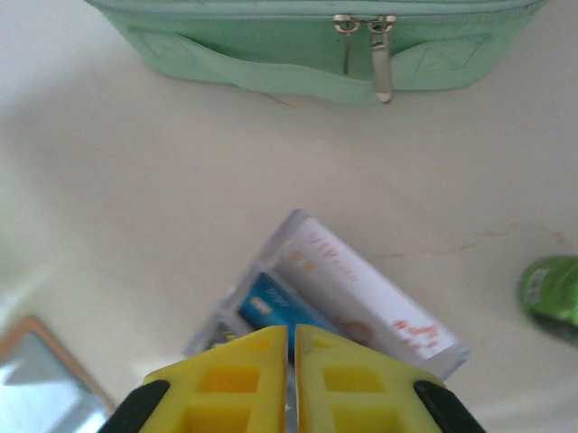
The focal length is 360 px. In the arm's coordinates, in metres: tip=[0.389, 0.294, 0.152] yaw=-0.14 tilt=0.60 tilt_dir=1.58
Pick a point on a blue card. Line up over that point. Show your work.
Blue card: at (275, 307)
Where the gripper would land: (307, 306)
Offset right in the image: about -0.017 m
Offset up in the image: about -0.001 m
Image right, in the arm's axes = (cos(yaw), sin(yaw)) = (cos(-0.14), sin(-0.14)) = (0.990, -0.140)
Image up, in the arm's axes = (-sin(yaw), cos(yaw)) = (0.140, 0.990)
Move = offset right * image right + offset up * image up = -0.017 * (0.990, -0.140) + (-0.001) * (0.140, 0.990) = (-0.017, 0.001) m
Target = tip + move = (0.389, 0.294) + (-0.017, 0.001) = (0.372, 0.295) m
Distance to move = sqrt((-0.017)^2 + 0.001^2) = 0.017 m
Lined up before the move (within 0.02 m)? 0.017 < 0.02, so yes
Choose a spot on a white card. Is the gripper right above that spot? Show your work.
White card: at (361, 293)
Where the gripper would land: (307, 306)
Offset right in the image: about 0.025 m
Offset up in the image: about 0.007 m
Image right, in the arm's axes = (cos(yaw), sin(yaw)) = (cos(-0.14), sin(-0.14)) = (0.990, -0.140)
Image up, in the arm's axes = (-sin(yaw), cos(yaw)) = (0.140, 0.990)
Move = offset right * image right + offset up * image up = 0.025 * (0.990, -0.140) + 0.007 * (0.140, 0.990) = (0.026, 0.003) m
Target = tip + move = (0.389, 0.294) + (0.026, 0.003) = (0.415, 0.297) m
Distance to move = sqrt(0.026^2 + 0.003^2) = 0.026 m
Lined up (within 0.02 m)? 0.026 >= 0.02, so no
